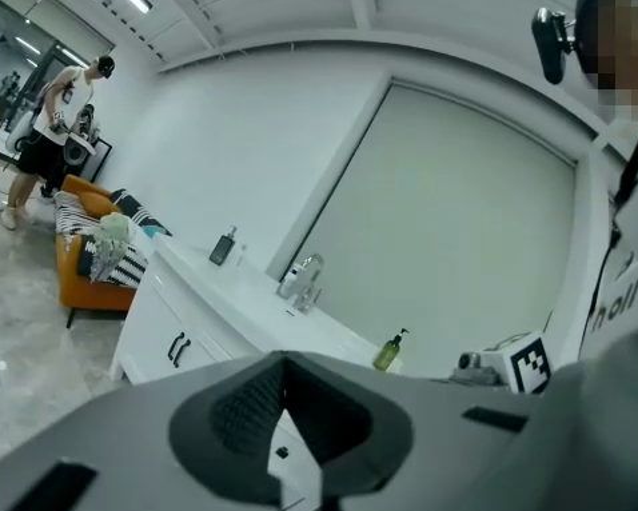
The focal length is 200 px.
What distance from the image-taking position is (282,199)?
3.854 ft

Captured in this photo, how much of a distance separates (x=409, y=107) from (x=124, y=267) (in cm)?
223.2

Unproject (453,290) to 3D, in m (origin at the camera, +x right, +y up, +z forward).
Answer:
(0.760, -0.195, 1.051)

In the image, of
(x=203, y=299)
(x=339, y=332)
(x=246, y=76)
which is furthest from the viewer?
(x=246, y=76)

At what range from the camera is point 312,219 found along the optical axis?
1.32 meters

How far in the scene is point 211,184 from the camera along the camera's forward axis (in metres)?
1.34

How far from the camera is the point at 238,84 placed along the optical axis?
1.57m

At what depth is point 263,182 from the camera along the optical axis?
1231 mm

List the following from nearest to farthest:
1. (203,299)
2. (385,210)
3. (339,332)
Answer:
(203,299) → (339,332) → (385,210)

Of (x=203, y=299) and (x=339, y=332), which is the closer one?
(x=203, y=299)

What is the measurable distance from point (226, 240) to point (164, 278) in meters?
0.34

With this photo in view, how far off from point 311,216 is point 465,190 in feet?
3.27

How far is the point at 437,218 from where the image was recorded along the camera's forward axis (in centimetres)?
114.0

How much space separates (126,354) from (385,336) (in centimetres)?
132.6

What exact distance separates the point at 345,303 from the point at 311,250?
394 mm

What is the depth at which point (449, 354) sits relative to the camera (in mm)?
990

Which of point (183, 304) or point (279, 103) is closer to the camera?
point (183, 304)

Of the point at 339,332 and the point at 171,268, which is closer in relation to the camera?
the point at 171,268

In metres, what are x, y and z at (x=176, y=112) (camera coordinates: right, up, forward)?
(-1.671, 1.766, 1.758)

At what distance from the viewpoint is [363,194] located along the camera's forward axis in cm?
128.1

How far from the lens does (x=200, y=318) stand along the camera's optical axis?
0.56 meters

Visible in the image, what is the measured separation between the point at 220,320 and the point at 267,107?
1638 millimetres

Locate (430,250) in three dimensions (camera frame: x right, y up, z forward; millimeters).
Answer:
(648, 29, 1120)
